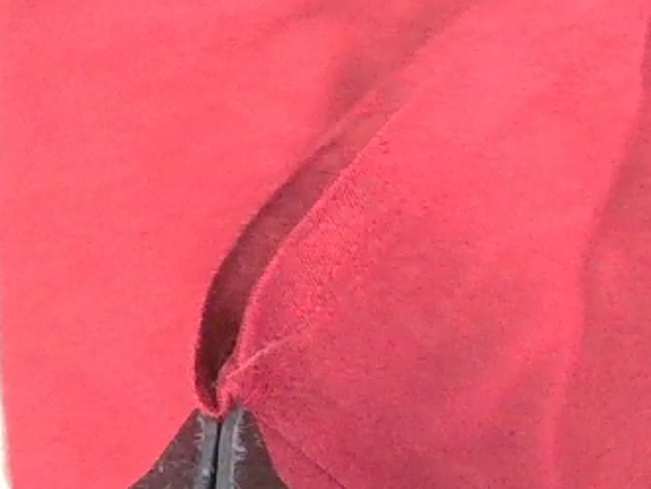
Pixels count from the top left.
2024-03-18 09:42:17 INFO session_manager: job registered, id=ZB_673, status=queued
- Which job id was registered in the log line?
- ZB_673
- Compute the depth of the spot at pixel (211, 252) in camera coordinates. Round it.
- 0.18 metres.
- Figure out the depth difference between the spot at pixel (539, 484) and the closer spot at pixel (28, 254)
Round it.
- 0.04 metres.
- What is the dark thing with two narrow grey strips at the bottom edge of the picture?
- It looks like the robot's own gripper, with its two fingertips close together.
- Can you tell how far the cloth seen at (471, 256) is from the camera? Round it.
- 0.19 metres.
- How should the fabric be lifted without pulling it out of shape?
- Pinch a raised fold gently and lift it slowly, so the material isn't stretched or snagged.
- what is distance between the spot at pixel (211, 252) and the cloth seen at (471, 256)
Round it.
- 0.06 metres.
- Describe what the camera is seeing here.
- A piece of red fabric fills nearly the whole view, with a raised fold curving up from the lower middle. The tip of a dark gripper is at the bottom, right where the fold begins. The fabric has some soft creases and shaded areas on the right side.
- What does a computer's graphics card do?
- It processes and produces the images that are shown on the screen.
